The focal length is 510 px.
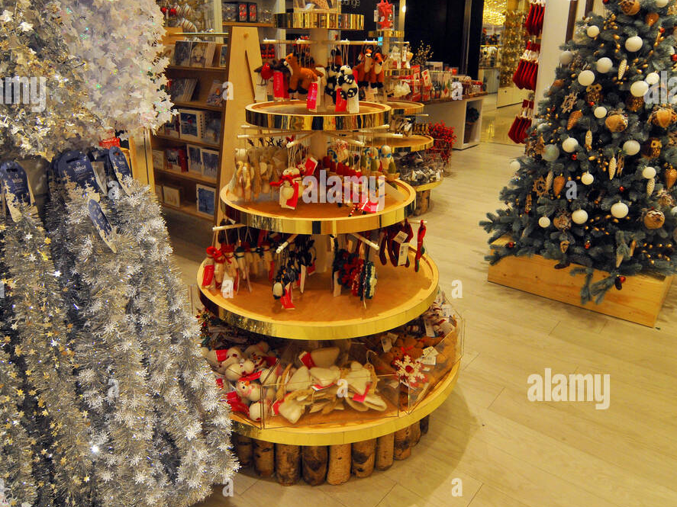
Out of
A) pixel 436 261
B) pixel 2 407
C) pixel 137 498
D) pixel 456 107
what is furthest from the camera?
pixel 456 107

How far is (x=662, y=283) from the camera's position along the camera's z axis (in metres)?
3.46

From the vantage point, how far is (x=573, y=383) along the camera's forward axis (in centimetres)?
286

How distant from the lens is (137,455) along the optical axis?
1698 mm

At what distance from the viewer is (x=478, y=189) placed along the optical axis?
6.59 metres

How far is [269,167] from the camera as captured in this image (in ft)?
7.87

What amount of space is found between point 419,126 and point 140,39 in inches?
190

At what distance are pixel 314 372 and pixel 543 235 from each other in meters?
2.40

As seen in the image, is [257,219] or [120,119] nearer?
[120,119]

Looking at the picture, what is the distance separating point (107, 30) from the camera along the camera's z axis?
151 centimetres

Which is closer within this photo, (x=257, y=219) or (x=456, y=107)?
(x=257, y=219)

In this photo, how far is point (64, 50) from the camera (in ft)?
4.66

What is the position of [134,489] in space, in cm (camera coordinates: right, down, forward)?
(-66, 77, 171)

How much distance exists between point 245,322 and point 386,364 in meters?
0.66

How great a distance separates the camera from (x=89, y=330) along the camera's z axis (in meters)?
1.59

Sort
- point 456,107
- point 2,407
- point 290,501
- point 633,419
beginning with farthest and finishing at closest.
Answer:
point 456,107 → point 633,419 → point 290,501 → point 2,407

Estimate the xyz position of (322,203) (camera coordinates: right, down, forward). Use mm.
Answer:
(-74, -239, 2376)

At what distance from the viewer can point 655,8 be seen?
127 inches

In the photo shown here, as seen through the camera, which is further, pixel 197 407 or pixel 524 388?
pixel 524 388

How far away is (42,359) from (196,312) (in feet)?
4.64

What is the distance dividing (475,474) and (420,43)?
10198 millimetres

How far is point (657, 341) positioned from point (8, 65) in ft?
12.3

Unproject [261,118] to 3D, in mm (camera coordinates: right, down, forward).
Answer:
(-331, -585, 2172)
